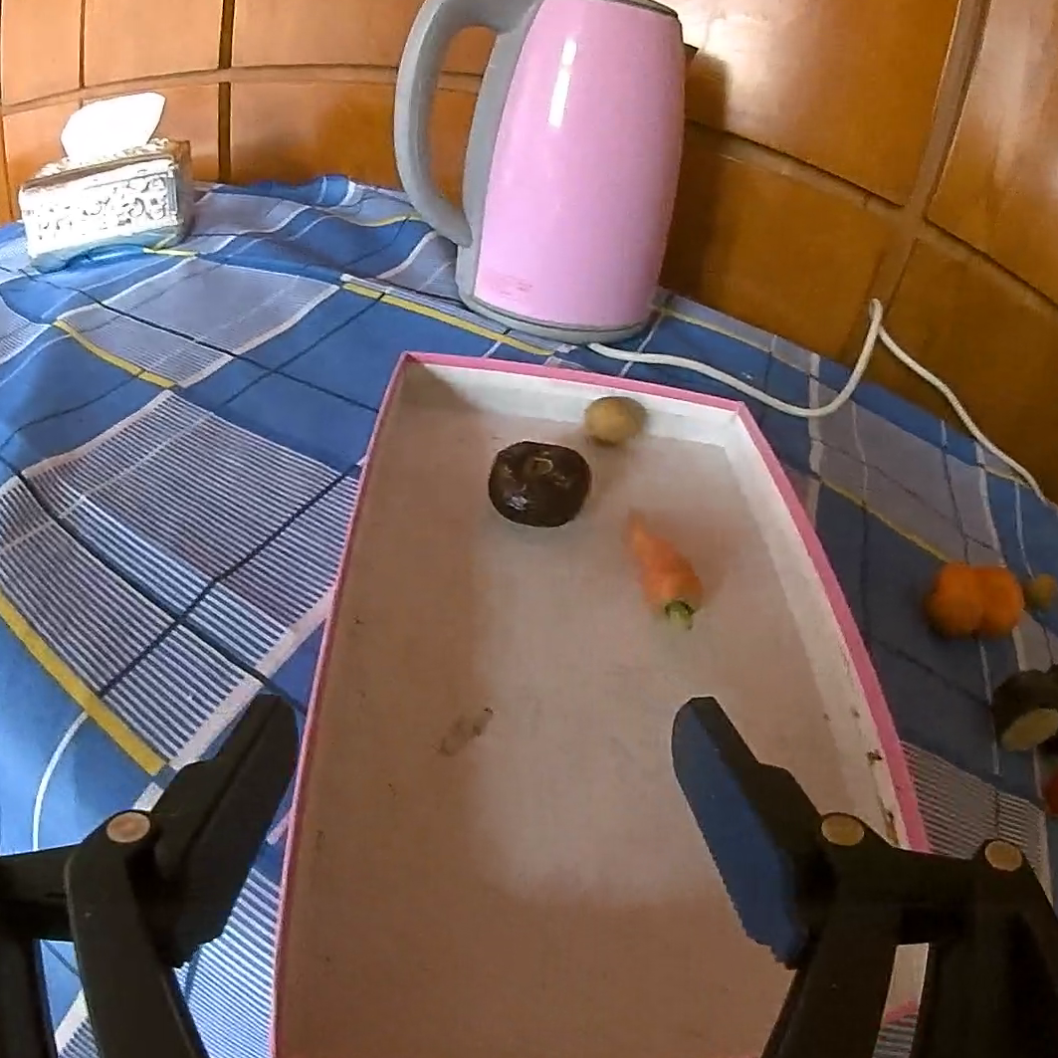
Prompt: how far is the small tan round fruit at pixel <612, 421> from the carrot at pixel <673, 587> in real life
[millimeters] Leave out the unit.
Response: 102

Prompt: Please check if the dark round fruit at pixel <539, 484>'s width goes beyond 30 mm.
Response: yes

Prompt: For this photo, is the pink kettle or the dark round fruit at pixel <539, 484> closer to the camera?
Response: dark round fruit

